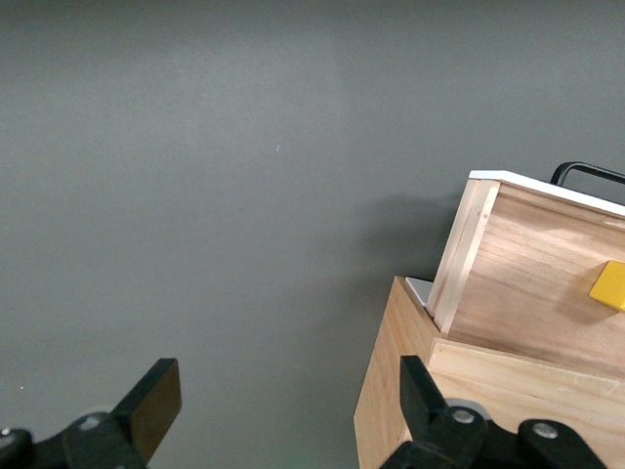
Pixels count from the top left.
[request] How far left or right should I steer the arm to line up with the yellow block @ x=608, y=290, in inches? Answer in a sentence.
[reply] The lateral shift required before the jaws line up with the yellow block @ x=608, y=290 is 13.6 inches to the right.
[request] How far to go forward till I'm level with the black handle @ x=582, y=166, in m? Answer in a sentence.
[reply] Moving straight along its axis, the tool tip reaches the level of the black handle @ x=582, y=166 after 0.242 metres.
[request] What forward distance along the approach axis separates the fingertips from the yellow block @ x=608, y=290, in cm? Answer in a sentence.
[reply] Along the gripper's pointing direction, the yellow block @ x=608, y=290 lies ahead of the fingertips by 26.5 centimetres.
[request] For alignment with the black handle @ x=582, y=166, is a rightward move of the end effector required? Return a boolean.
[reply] True
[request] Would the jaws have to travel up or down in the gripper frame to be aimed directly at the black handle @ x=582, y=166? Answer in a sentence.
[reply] In the gripper's frame, the vertical direction toward the black handle @ x=582, y=166 is up.
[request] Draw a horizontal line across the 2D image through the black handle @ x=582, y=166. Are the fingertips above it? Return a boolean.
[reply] False.
